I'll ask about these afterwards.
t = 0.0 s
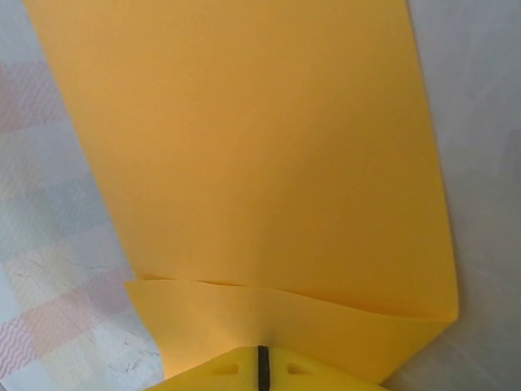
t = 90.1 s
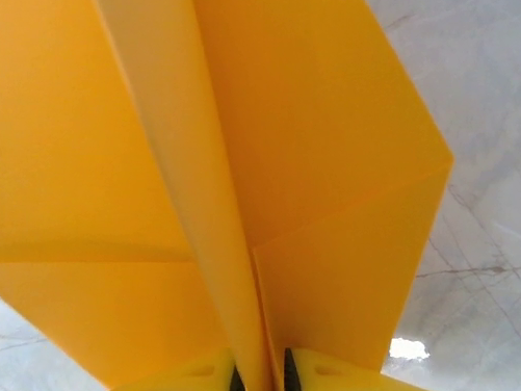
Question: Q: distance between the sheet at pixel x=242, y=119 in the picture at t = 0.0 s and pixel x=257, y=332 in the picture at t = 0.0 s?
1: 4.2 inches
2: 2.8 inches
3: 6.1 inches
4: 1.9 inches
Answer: 4

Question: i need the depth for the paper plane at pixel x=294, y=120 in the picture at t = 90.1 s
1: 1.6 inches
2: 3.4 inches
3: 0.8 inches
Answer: 2

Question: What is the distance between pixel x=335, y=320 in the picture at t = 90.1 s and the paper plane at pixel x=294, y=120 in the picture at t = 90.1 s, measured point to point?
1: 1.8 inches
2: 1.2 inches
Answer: 1

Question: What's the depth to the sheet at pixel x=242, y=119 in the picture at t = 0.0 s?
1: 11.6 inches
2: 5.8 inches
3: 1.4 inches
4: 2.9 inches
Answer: 4

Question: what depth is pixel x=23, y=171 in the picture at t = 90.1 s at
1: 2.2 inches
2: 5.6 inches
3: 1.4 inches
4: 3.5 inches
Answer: 4

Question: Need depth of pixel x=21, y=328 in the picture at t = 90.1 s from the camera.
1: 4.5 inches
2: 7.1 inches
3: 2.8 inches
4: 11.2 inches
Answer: 1

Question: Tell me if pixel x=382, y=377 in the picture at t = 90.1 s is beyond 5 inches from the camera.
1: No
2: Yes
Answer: 1

